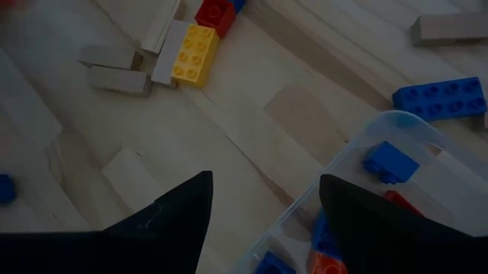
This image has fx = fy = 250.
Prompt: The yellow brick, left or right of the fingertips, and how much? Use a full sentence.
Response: The lateral move that lines the hand up with the yellow brick is 66 mm to the left.

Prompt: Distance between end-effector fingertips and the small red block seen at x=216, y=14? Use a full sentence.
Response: The small red block seen at x=216, y=14 lies roughly 223 mm from the fingertips.

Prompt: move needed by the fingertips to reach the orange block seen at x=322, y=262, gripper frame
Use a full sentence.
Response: The move that takes the tool tip to the orange block seen at x=322, y=262, in its own frame, is 55 mm to the right, 116 mm down and 62 mm forward.

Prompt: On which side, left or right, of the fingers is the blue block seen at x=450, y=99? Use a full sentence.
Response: To center on the blue block seen at x=450, y=99, the arm must translate right.

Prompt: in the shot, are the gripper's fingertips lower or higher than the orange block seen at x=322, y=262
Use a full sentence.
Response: In the shot, the gripper's fingertips appear higher than the orange block seen at x=322, y=262.

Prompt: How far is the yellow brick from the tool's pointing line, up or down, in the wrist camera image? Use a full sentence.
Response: The up/down move of the end effector in its own frame that lines it up with the yellow brick is 40 mm up.

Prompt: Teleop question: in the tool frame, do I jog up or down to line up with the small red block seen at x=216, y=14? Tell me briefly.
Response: Go up.

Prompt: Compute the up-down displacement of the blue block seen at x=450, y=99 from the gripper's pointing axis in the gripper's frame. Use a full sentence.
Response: Measured in the wrist cam image, the blue block seen at x=450, y=99's vertical distance from the end effector's aim line is 12 mm up.

